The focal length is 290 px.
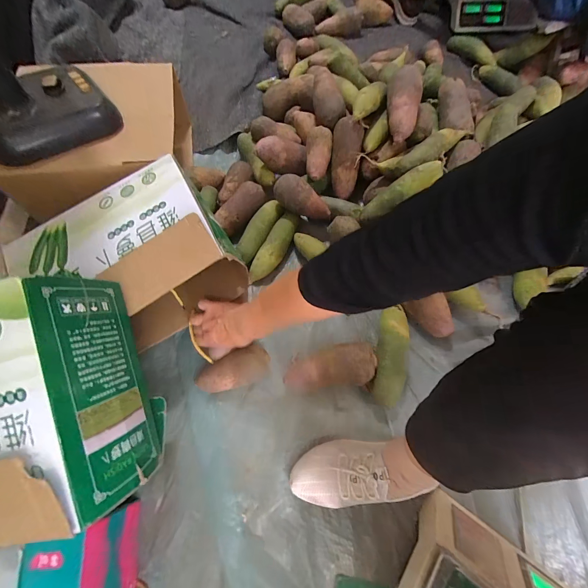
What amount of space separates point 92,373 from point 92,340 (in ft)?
0.131

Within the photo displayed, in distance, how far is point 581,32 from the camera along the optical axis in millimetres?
902

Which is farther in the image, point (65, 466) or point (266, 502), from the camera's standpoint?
point (266, 502)

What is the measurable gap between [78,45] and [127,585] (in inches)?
49.29

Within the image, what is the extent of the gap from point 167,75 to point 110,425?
2.593 feet

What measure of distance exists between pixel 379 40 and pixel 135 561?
173.3cm

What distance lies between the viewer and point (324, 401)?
550mm

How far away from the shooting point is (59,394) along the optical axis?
30.2 centimetres

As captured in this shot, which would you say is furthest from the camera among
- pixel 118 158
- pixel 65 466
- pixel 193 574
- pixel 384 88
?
pixel 118 158

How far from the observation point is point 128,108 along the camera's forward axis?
724 millimetres

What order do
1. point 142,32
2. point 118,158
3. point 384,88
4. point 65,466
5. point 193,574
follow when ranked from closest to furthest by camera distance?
point 65,466, point 193,574, point 384,88, point 118,158, point 142,32

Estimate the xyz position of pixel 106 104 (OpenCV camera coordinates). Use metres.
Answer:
(-0.386, -0.389, 0.594)

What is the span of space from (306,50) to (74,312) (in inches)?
43.05

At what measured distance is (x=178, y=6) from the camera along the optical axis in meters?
1.219

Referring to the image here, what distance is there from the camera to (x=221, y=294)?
0.567 metres

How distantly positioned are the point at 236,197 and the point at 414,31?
1198mm

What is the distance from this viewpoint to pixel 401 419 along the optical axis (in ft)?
1.734

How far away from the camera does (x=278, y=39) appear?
1001mm

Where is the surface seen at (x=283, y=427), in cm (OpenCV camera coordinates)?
(-1.9, 24.4, 52.7)

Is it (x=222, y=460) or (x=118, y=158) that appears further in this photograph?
(x=118, y=158)

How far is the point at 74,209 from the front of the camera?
20.67 inches

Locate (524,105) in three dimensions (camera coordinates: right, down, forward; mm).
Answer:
(553, -452, 693)

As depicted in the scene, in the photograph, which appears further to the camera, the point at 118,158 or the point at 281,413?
the point at 118,158
